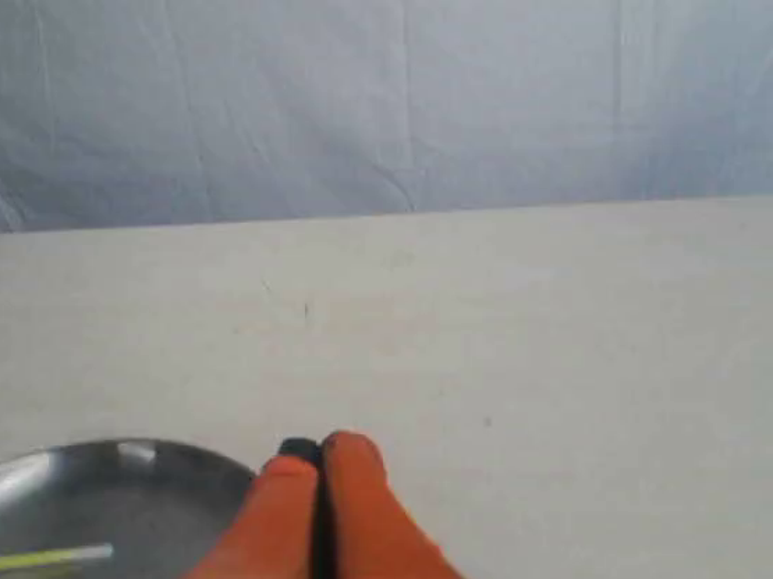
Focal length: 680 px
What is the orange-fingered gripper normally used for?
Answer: It is normally used for grasping and holding objects.
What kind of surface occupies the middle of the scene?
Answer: It is a pale, flat tabletop with a few small dark marks.
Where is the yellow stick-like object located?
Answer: It is in the round, dark grey metal dish.
How far off is the plate at (181, 480) from the hand's fingertips, in meters?
Answer: Around 0.289 m
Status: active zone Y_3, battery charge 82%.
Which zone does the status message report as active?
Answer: The status message reports Y_3 as the active zone.
